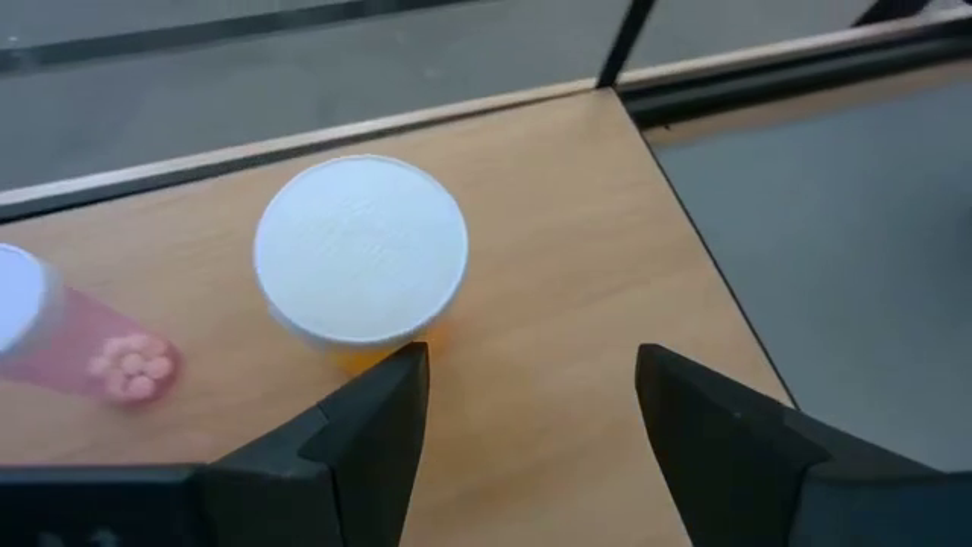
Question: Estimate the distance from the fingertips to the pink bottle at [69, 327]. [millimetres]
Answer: About 107 mm.

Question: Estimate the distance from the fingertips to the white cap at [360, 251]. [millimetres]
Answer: About 47 mm.

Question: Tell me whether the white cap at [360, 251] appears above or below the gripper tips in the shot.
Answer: Above.

